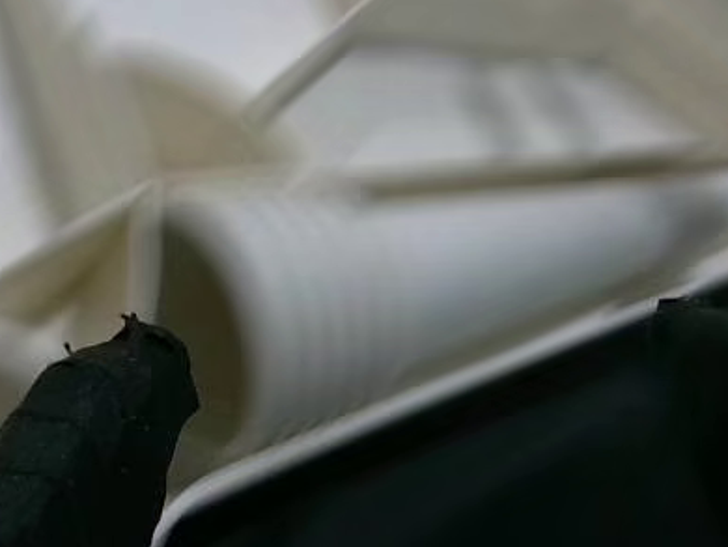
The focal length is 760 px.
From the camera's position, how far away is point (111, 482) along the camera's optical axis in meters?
0.076

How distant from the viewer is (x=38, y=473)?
67 millimetres

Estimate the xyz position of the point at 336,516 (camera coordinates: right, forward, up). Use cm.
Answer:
(-0.7, 18.6, -6.0)

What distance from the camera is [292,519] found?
178mm

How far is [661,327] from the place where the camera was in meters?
0.105

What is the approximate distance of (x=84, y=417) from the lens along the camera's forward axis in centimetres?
7.4

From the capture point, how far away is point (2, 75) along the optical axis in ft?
0.575

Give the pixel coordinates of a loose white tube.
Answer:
[475, 294]

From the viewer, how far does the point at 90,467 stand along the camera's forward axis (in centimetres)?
7.2

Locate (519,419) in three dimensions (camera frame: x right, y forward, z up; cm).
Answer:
(4.9, 24.1, -4.6)

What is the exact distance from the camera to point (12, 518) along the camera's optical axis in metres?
0.062
